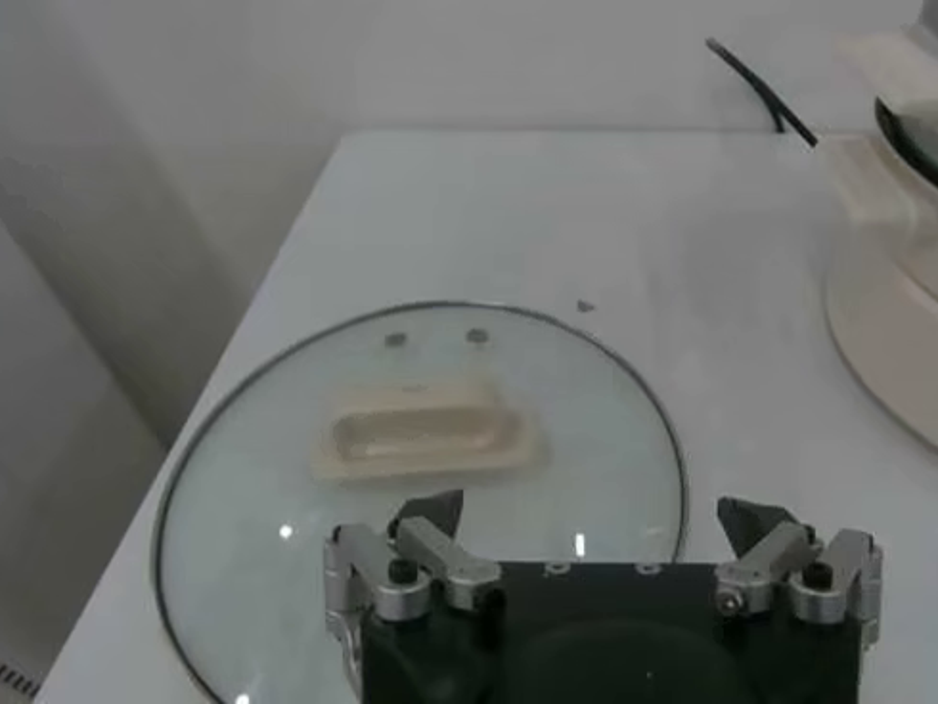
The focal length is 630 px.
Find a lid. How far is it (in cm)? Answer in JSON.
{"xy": [575, 483], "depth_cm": 35.1}
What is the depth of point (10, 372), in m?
0.583
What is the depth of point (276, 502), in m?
0.339
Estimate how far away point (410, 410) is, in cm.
31.9
